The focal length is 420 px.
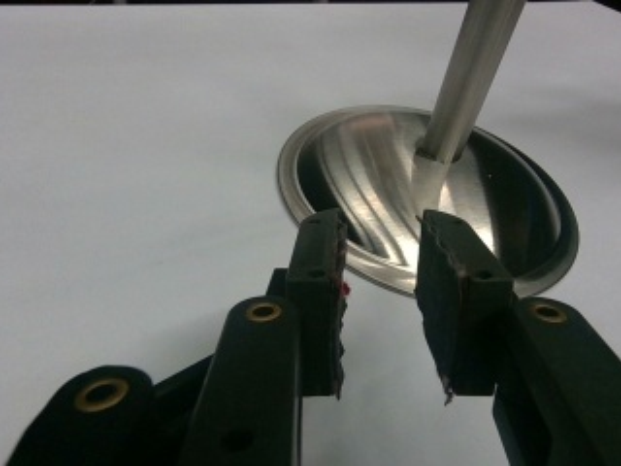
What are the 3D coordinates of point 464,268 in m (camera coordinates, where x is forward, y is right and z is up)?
(0.076, 0.029, -0.007)

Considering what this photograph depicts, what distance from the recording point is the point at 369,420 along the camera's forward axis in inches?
4.84

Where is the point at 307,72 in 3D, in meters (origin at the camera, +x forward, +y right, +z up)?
(0.283, -0.002, 0.107)

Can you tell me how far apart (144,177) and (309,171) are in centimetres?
7.3

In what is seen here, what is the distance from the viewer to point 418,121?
0.243 metres

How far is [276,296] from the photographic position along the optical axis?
75 millimetres

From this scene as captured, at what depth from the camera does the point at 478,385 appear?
8.0 centimetres

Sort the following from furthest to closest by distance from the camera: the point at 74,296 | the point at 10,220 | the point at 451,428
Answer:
the point at 10,220 → the point at 74,296 → the point at 451,428

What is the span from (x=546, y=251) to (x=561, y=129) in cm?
13.9

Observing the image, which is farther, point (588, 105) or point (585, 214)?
point (588, 105)

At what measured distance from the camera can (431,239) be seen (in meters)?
0.092

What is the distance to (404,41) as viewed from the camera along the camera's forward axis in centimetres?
35.0

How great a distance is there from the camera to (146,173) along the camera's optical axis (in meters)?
0.192

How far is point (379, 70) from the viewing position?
301 mm

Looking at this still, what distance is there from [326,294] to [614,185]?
0.234 m

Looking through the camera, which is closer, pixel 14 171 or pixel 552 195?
pixel 14 171

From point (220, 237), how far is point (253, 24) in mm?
235

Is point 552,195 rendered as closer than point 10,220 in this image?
No

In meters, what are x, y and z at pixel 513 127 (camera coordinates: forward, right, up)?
(0.265, 0.132, 0.069)

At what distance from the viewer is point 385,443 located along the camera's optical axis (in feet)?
0.389

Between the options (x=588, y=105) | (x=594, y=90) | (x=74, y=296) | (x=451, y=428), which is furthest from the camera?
(x=594, y=90)

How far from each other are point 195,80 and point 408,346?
0.202 m

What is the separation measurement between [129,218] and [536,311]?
0.152m
